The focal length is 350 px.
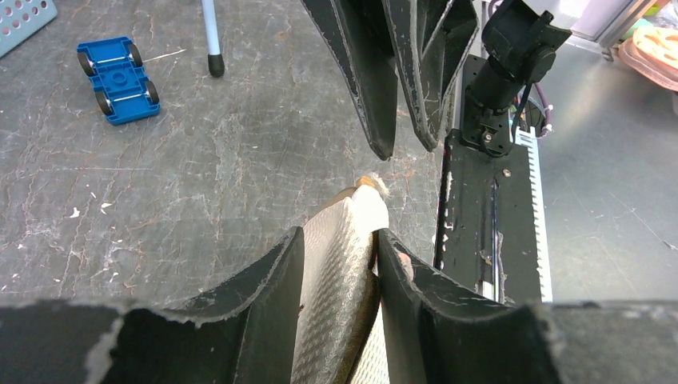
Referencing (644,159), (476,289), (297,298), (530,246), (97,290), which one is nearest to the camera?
(297,298)

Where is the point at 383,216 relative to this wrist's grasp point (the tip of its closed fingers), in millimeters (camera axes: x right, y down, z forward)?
(19, -8, 2)

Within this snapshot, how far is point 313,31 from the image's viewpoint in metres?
0.53

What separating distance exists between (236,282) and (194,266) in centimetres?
25.7

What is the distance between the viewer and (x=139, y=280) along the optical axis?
0.991 ft

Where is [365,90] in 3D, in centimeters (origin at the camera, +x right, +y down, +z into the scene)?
(0.9, -4.5, 15.2)

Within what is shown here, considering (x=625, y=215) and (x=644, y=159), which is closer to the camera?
(x=625, y=215)

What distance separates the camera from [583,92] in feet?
1.93

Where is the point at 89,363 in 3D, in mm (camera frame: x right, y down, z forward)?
(-23, 15, 30)

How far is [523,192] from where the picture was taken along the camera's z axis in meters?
0.44

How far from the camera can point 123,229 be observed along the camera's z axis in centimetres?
32.2

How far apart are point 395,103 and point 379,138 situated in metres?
0.03

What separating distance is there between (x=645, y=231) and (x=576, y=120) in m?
0.19

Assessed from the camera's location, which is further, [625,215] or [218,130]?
[625,215]

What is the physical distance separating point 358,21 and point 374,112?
0.04m

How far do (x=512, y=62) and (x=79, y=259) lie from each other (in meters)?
0.50

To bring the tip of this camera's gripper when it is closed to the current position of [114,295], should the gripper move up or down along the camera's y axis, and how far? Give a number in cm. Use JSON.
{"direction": "down", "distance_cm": 6.9}

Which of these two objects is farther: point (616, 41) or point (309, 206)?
point (616, 41)

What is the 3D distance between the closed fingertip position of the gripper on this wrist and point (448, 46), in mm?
107

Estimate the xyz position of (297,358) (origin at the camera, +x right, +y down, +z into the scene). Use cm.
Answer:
(-1.5, 5.4, 11.3)

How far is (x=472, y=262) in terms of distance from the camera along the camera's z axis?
376 millimetres

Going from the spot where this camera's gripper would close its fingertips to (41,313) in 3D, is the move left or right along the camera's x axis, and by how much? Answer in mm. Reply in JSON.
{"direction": "left", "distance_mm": 27}

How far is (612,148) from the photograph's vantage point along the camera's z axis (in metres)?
0.52

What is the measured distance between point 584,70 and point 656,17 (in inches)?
12.72

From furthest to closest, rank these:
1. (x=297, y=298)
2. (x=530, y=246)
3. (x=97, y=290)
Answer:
1. (x=530, y=246)
2. (x=97, y=290)
3. (x=297, y=298)

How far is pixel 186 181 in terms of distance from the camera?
360 mm

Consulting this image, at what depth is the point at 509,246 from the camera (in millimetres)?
393
